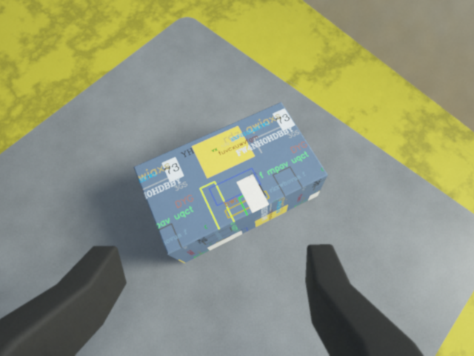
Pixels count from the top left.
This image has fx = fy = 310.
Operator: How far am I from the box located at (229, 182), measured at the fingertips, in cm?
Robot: 7.8 cm
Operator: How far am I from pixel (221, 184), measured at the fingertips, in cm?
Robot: 7.7 cm
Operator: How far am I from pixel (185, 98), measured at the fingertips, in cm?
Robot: 18.2 cm
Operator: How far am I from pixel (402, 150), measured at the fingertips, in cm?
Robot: 18.9 cm
